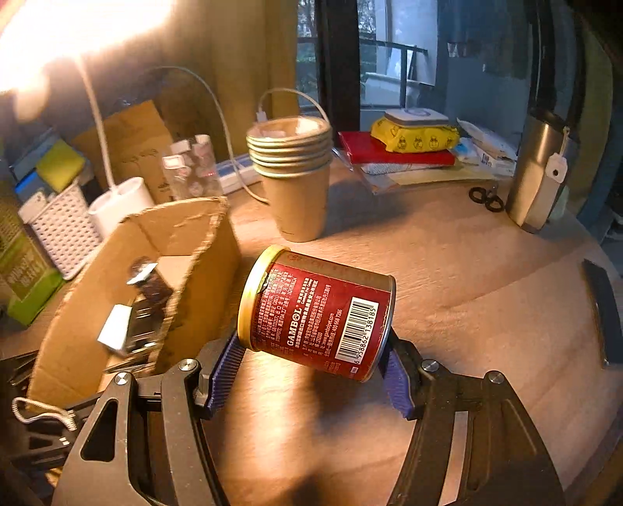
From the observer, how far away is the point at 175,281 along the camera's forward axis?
0.689ft

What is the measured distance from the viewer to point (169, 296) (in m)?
0.143

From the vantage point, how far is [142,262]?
0.471 feet

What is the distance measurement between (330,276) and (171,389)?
2.95 inches

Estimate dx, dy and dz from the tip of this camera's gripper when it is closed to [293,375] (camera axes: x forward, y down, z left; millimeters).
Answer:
(21, 47, 11)

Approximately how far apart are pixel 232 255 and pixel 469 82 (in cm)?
231.1

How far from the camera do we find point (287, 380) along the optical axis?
14.7 cm

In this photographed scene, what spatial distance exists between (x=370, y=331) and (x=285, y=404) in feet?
0.307

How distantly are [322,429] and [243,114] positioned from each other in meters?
0.408

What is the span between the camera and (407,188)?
0.995 ft

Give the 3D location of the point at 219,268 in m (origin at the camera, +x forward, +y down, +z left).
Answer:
(0.173, 0.010, 0.067)

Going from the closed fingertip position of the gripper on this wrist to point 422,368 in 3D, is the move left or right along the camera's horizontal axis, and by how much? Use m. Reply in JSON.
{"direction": "right", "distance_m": 0.041}

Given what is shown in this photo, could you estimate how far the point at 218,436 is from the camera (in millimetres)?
118

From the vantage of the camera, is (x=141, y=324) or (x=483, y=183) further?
(x=483, y=183)

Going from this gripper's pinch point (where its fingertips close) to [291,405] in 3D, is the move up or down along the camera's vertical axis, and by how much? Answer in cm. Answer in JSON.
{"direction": "down", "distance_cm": 6.2}

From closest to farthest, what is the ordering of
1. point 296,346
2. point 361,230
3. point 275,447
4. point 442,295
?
point 296,346 → point 275,447 → point 442,295 → point 361,230

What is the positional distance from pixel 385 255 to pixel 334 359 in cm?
15.3

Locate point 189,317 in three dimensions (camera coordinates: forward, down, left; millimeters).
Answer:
(127, 37, 70)

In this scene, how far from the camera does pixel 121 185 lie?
0.242m

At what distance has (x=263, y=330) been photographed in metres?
0.093

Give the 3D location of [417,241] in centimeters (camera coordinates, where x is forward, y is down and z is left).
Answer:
(23.0, -1.4, -11.4)

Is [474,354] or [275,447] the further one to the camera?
[474,354]

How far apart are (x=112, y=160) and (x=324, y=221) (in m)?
0.306

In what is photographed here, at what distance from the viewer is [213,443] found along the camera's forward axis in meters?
0.114

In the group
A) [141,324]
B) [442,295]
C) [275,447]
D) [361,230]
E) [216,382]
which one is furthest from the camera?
[361,230]

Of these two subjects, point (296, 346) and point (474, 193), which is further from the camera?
point (474, 193)

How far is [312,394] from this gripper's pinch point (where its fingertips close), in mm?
57
